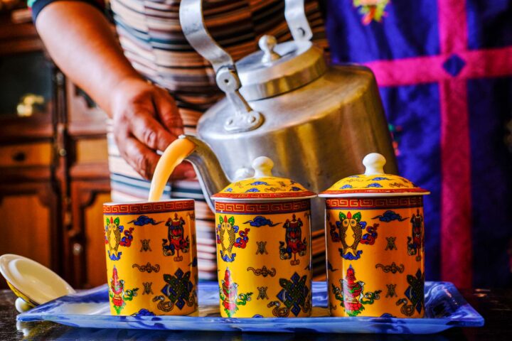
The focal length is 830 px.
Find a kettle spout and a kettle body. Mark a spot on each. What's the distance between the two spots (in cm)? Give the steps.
Kettle spout: pixel (207, 169), depth ≈ 75.8 cm
Kettle body: pixel (308, 132), depth ≈ 75.4 cm
Difference in the image plane ≈ 9.8 cm
Depth difference = 75.8 - 75.4 = 0.4 cm
Straight-line distance = √(difference in the image plane² + depth difference²) = √(9.8² + 0.4²) = 9.8 cm
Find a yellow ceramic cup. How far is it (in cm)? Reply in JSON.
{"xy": [375, 244], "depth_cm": 64.6}
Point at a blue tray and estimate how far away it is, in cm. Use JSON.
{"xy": [209, 314], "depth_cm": 71.7}
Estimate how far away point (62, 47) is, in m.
1.019
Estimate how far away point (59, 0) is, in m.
1.025
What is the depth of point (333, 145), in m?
0.769
